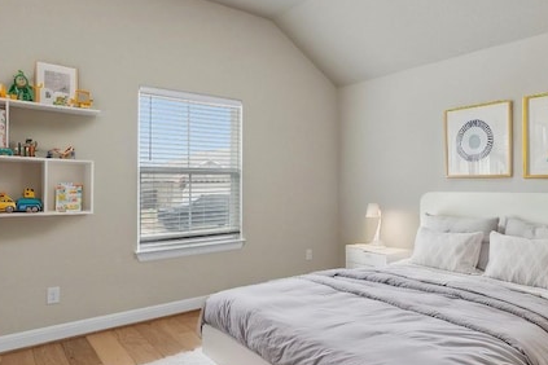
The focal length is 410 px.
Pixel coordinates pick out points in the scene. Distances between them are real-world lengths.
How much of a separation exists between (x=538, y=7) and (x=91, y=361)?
3.93 meters

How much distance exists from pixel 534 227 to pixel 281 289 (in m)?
1.87

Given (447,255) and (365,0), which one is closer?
(447,255)

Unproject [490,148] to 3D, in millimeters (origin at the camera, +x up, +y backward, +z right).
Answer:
(287, -3302, 1810)

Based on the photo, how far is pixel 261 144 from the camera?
4.26 metres

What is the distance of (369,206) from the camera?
4168 mm

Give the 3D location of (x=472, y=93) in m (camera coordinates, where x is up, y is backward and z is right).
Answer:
(0.77, -3.44, 1.72)

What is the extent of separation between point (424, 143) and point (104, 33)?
292cm

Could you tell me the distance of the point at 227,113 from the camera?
161 inches

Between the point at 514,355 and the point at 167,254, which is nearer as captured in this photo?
the point at 514,355

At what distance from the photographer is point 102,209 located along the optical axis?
11.3ft

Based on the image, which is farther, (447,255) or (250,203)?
(250,203)

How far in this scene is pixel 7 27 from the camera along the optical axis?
3.05 meters

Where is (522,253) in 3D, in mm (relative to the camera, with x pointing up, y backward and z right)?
(-449, -2496, 1581)

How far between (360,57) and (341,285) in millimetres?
2600

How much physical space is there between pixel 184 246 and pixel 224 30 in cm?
206

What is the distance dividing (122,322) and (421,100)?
3293 millimetres

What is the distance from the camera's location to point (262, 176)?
4269 millimetres

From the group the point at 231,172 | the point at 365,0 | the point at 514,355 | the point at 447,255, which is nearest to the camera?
the point at 514,355

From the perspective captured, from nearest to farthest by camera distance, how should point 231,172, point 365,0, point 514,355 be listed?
point 514,355 < point 365,0 < point 231,172

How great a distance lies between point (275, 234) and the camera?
4367 mm

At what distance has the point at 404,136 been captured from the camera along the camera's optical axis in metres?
4.04

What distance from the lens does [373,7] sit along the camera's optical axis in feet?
11.5
